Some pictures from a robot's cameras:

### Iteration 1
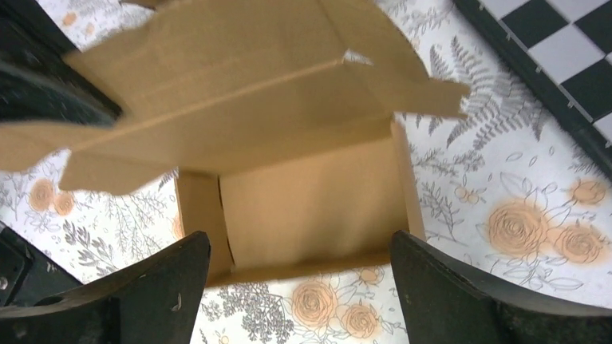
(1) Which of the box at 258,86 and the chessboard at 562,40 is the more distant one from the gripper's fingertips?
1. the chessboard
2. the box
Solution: 1

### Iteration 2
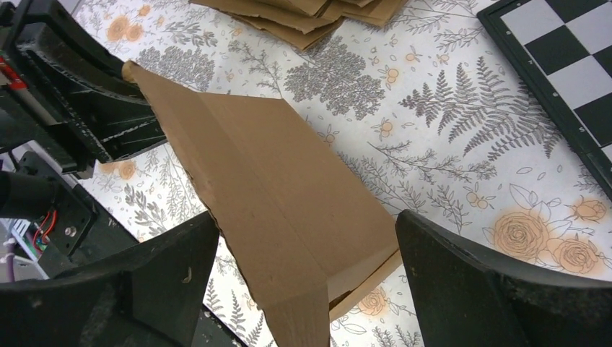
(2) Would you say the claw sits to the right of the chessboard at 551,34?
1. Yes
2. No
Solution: 2
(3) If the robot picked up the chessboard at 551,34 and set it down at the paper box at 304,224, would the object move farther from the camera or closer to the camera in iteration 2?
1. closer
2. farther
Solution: 1
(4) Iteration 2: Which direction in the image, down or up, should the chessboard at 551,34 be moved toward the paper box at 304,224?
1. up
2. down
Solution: 2
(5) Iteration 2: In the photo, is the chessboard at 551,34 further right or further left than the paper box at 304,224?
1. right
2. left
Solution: 1
